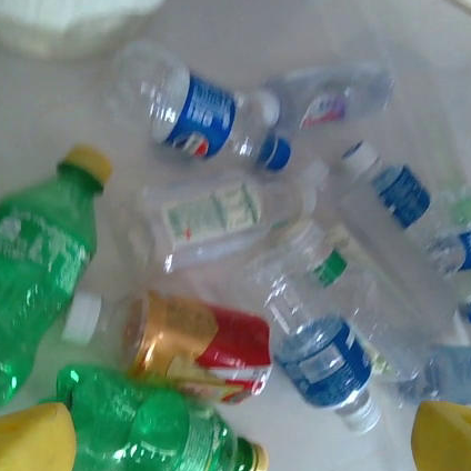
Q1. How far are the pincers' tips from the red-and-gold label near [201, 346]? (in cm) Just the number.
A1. 17.7

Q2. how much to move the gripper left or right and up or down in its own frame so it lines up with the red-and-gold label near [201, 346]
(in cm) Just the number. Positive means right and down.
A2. [-2.3, +9.0]

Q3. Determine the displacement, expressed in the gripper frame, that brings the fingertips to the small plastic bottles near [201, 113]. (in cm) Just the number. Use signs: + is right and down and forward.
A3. [-2.7, -3.3, +25.5]

